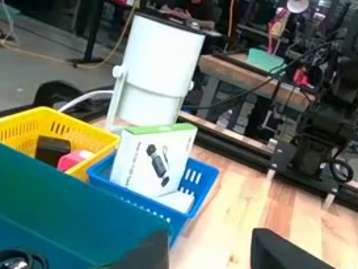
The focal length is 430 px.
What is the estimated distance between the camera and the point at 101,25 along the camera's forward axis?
16.461 ft

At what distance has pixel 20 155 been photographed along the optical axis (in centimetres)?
37.8

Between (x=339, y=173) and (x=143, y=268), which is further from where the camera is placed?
(x=339, y=173)

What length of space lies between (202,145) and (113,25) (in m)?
4.389

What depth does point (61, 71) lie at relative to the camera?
434.7cm

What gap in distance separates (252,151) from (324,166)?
0.136m

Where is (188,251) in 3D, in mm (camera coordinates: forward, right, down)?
(451, 10, 127)

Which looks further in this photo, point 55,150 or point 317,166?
point 317,166

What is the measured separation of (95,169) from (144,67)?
234mm

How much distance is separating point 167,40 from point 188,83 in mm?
83

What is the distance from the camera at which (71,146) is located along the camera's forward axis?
1.767ft

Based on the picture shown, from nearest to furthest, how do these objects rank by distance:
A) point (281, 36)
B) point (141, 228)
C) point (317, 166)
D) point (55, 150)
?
point (141, 228) → point (55, 150) → point (317, 166) → point (281, 36)

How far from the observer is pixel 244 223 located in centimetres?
55.5

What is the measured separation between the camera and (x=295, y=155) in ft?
2.531

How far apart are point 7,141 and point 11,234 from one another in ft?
0.446

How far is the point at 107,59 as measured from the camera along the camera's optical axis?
4.929 metres

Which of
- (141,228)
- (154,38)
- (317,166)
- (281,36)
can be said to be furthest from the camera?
(281,36)

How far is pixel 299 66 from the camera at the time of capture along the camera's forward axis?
80.39 inches

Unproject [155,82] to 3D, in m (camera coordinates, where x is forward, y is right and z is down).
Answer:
(0.622, -0.034, -0.074)

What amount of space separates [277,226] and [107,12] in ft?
15.516

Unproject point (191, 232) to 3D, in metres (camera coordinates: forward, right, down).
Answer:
(0.493, 0.015, 0.116)

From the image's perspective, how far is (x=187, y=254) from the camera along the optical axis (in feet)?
1.460

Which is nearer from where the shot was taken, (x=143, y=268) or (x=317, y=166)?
(x=143, y=268)
